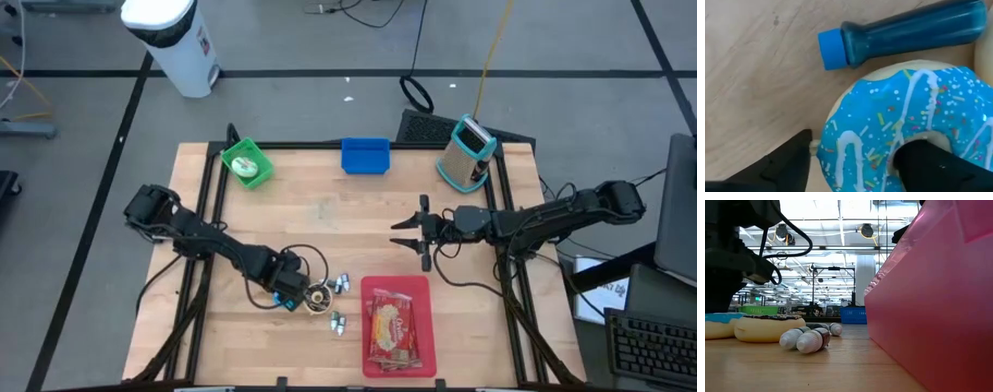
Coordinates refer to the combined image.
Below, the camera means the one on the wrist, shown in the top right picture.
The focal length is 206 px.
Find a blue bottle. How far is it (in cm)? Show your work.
Pixel: (907, 32)
Edge pixels: (821, 52), (986, 14)
Span in pixels = sqrt((986 - 821)**2 + (52 - 14)**2) = 169 px
Physical span ~ 6.7 cm
Distance = focal length * physical span / span in pixels = 206 * 6.7 / 169 = 8.2 cm
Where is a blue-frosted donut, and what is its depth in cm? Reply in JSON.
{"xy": [913, 111], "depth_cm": 7.6}
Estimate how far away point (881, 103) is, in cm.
7.6
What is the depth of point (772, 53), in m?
0.097
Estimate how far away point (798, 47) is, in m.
0.097
